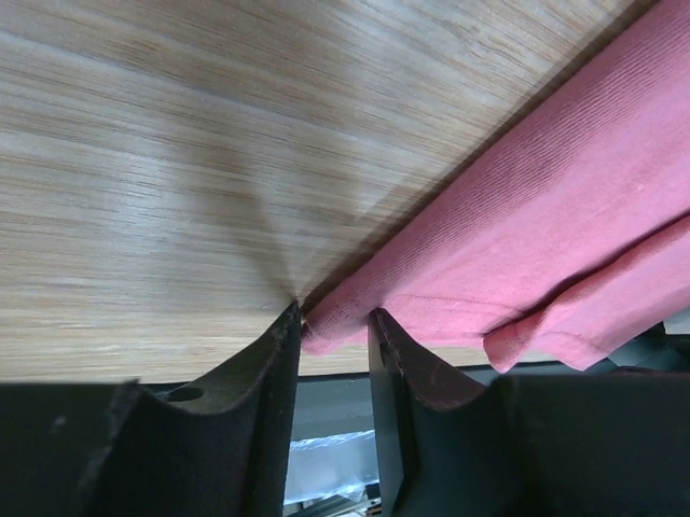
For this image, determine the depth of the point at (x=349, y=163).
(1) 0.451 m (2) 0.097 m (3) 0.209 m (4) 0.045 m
(2) 0.097 m
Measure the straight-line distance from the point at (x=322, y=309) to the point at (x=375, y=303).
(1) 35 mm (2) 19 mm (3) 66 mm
(2) 19 mm
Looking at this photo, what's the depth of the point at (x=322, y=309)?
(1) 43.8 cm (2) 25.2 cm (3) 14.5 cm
(3) 14.5 cm
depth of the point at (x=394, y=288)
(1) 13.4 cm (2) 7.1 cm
(1) 13.4 cm
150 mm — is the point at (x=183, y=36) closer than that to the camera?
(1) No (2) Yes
(2) Yes
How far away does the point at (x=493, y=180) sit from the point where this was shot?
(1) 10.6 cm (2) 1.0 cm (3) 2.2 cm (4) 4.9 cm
(1) 10.6 cm
